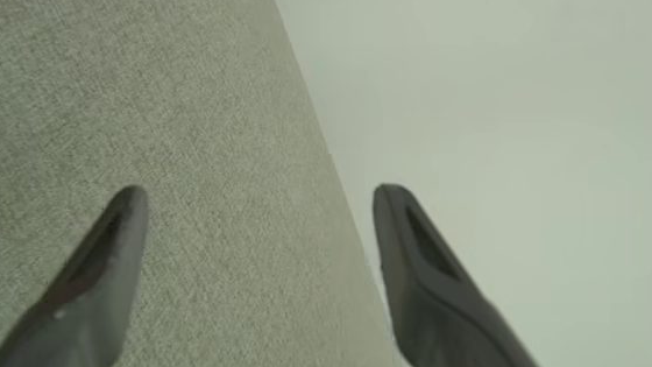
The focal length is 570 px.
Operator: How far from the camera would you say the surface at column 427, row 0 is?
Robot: About 23.3 in from the camera.
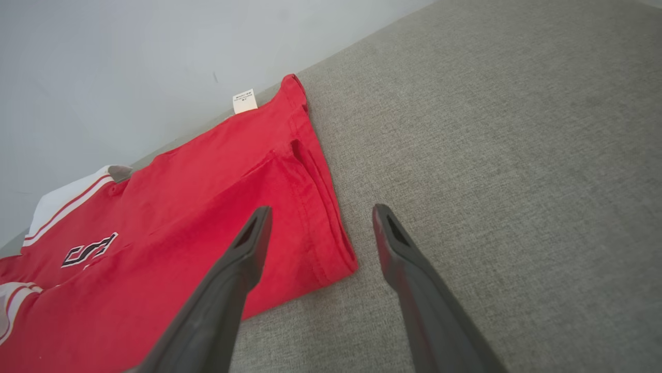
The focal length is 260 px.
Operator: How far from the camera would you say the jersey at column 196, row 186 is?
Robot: About 8.8 in from the camera.
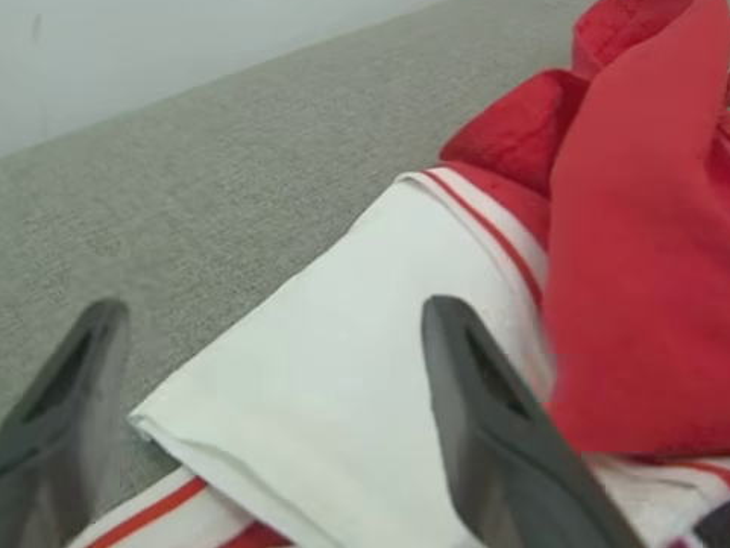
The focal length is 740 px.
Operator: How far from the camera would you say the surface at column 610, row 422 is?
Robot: About 6.8 in from the camera.
